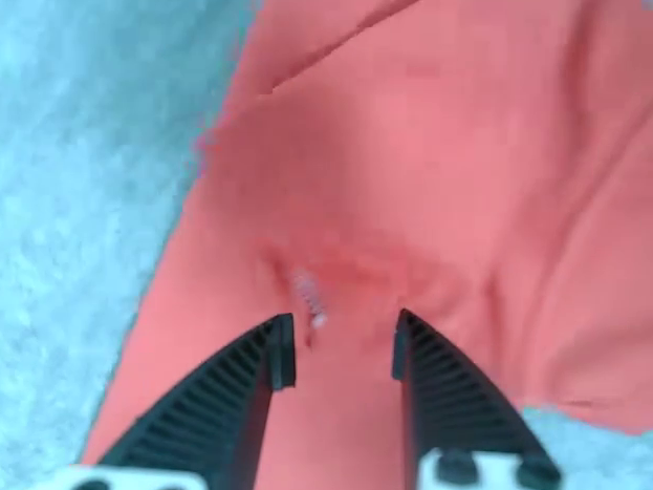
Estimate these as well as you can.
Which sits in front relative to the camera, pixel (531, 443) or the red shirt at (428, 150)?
Pixel (531, 443), I think.
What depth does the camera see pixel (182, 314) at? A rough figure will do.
About 0.19 metres from the camera.
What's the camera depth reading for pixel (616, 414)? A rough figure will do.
0.19 metres.
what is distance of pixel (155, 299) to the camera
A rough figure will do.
Depth: 0.18 metres.
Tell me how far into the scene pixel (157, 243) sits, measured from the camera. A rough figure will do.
Around 0.17 metres.
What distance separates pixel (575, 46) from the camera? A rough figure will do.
Close to 0.13 metres.
